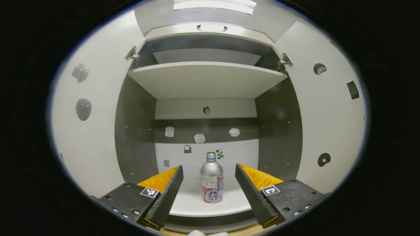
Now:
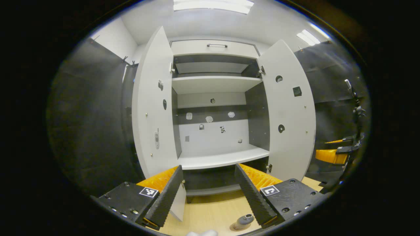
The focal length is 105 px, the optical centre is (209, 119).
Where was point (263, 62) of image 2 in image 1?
[284, 48]
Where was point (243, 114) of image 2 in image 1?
[252, 131]
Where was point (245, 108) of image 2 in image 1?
[255, 123]
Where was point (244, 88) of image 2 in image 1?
[255, 91]
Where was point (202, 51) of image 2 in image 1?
[190, 31]
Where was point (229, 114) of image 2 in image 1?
[231, 131]
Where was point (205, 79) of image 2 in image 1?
[187, 67]
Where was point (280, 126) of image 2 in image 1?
[323, 156]
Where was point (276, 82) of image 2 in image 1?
[316, 74]
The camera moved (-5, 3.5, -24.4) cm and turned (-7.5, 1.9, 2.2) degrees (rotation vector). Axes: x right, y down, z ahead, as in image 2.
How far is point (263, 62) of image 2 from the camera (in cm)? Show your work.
Match in image 1: (284, 48)
Lens distortion: too large to triangulate
Depth: about 41.1 cm
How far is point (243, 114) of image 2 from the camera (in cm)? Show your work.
Match in image 1: (252, 131)
Lens distortion: small
Without the rotation = (252, 131) rotated by (7.5, -1.9, -2.2) degrees = (248, 116)
Parallax in x = 248 - 243 = 5 px, too small to triangulate
Depth: about 70.2 cm
